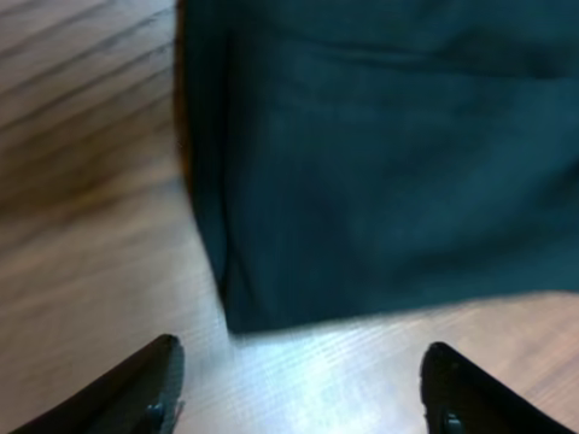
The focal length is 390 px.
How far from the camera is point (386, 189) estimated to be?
14.8cm

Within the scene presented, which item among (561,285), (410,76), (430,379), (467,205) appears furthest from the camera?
(561,285)

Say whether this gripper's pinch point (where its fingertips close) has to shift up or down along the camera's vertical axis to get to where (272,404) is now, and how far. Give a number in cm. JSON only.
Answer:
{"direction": "down", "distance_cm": 4.8}

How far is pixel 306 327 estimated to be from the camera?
159 mm

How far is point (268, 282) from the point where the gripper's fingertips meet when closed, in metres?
0.052

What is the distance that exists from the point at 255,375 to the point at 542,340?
6.27 inches

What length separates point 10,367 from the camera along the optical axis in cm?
13.4

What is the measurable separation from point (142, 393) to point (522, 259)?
166 millimetres

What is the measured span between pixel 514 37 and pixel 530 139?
41 mm

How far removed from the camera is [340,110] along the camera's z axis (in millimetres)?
136

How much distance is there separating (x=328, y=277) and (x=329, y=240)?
0.051 ft

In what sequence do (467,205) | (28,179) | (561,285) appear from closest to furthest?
1. (28,179)
2. (467,205)
3. (561,285)

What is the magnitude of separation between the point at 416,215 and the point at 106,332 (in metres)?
0.123

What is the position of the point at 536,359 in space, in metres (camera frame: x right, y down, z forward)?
(0.138, 0.080, 0.211)

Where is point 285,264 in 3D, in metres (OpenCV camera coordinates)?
(-0.001, 0.018, 0.146)

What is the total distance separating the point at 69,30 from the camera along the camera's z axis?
10.9 cm

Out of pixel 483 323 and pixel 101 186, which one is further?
pixel 483 323

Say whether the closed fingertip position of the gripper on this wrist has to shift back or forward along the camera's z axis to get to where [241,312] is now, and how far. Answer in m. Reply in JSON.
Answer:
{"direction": "forward", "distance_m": 0.053}

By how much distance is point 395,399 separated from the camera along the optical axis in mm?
190

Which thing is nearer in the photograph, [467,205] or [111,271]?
[111,271]

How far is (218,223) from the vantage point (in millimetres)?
137

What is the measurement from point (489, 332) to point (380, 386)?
0.205ft

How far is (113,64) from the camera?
0.114 metres

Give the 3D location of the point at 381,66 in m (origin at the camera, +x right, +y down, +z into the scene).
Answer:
(0.032, -0.052, 0.135)

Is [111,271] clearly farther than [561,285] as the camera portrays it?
No

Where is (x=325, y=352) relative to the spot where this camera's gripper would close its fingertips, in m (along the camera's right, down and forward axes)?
(0.012, 0.025, 0.073)

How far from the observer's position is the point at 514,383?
21.2 cm
